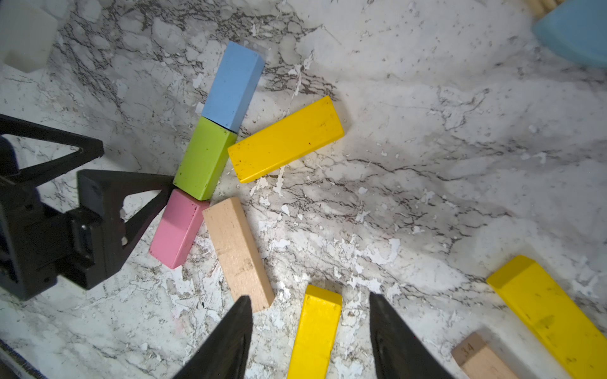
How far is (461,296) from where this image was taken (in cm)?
16.2

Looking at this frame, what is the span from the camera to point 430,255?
0.541 ft

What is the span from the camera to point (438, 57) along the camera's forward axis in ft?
0.523

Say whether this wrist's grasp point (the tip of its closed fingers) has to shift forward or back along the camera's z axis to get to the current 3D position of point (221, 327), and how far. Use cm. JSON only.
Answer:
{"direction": "back", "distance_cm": 2.0}

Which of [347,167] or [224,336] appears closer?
[224,336]

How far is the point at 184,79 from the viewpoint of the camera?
0.194 metres

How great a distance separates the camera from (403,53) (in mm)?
163

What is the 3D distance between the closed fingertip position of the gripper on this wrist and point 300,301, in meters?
0.098

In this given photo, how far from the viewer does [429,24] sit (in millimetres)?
160

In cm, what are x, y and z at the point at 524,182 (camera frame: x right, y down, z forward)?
(15.8, -0.4, 15.3)

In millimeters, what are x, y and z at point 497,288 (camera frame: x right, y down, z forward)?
(133, 65, 147)

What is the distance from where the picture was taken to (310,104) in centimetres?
17.7

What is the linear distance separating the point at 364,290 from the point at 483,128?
5.75 inches

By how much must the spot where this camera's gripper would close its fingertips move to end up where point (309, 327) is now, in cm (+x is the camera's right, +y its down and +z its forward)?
(0.3, 5.2, 7.2)

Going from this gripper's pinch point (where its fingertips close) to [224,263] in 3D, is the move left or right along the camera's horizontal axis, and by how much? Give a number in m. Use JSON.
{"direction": "left", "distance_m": 0.068}

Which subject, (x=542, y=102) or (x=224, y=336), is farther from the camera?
(x=542, y=102)

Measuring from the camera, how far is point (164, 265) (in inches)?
8.07

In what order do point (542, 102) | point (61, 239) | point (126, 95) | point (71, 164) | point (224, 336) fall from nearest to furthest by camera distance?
point (224, 336), point (61, 239), point (542, 102), point (71, 164), point (126, 95)

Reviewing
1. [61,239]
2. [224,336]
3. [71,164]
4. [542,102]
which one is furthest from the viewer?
[71,164]

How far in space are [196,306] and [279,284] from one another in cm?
8.6

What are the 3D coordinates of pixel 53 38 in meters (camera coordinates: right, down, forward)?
(-0.255, -0.141, 0.215)

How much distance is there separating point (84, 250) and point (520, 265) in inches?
11.16

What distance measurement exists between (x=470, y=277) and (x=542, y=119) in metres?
0.117

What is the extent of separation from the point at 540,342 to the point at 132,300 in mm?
350

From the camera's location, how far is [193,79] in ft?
0.631

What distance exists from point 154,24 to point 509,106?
0.303 meters

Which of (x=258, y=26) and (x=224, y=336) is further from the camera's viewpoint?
(x=258, y=26)
